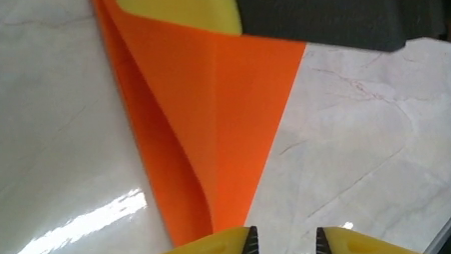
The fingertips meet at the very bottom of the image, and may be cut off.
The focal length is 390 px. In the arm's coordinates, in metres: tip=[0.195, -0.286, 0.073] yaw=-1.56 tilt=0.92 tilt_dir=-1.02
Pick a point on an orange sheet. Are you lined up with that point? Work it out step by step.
Orange sheet: at (206, 94)
Spot straight below the gripper: (159, 201)
Error right in the image ≈ 0.017 m
Error up in the image ≈ 0.035 m
Image right, in the arm's axes = (cos(yaw), sin(yaw)) = (cos(-1.56), sin(-1.56)) = (0.011, -1.000)
Image up, in the arm's axes = (-sin(yaw), cos(yaw)) = (1.000, 0.011)
Move = error right × image right + error up × image up = 0.017 × (0.011, -1.000) + 0.035 × (1.000, 0.011) = (0.035, -0.017) m
Target = tip + move = (0.195, -0.286) + (0.035, -0.017) = (0.230, -0.303) m
Length of the move = √(0.035² + (-0.017)²) = 0.039 m
Lined up (within 0.02 m)? 0.039 ≥ 0.02, so no
